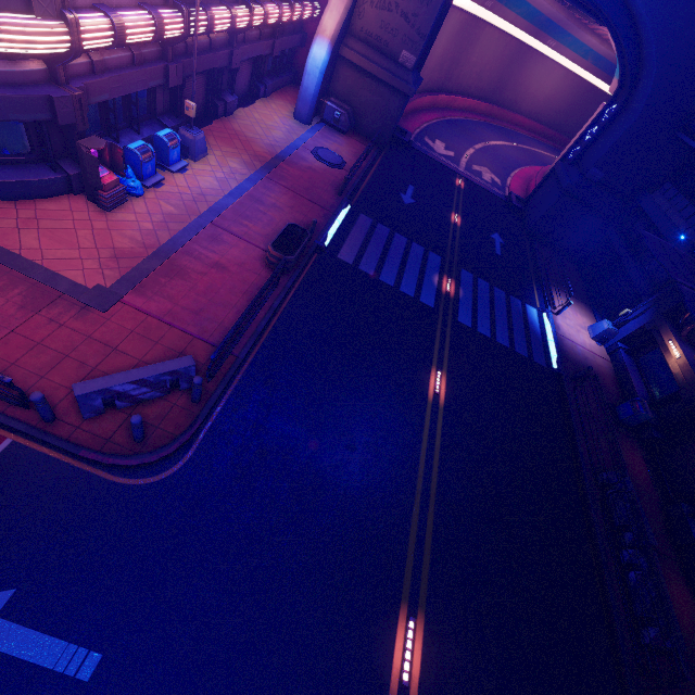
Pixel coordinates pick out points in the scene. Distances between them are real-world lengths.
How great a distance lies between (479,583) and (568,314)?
1692cm

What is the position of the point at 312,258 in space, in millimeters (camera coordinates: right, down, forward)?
(-1499, -3759, 14758)

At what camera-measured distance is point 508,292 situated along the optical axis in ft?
64.7

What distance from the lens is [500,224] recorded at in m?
25.4

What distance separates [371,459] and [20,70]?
14050 mm

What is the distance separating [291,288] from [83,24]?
29.0 ft

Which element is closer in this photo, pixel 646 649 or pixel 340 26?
pixel 646 649

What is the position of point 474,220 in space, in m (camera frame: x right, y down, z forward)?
(8.70, -8.70, 23.91)

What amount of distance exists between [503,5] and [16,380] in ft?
157

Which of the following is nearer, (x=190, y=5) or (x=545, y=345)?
(x=190, y=5)

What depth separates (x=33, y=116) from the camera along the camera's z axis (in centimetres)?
947

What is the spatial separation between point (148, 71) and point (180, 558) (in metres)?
15.7

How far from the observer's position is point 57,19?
8.55 metres

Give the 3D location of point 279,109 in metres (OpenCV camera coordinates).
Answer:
(-4.28, -15.05, 21.94)

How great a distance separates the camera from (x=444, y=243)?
2023 centimetres

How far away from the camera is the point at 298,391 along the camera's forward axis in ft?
35.2

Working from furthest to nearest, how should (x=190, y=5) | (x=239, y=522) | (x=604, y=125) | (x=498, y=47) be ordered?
(x=498, y=47), (x=604, y=125), (x=190, y=5), (x=239, y=522)

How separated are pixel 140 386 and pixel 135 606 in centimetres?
442

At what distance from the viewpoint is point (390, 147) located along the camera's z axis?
2605 centimetres

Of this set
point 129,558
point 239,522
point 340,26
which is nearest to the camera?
point 129,558

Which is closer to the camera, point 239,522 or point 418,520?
point 239,522

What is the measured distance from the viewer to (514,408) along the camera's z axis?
46.2 feet

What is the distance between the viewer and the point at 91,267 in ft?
33.7
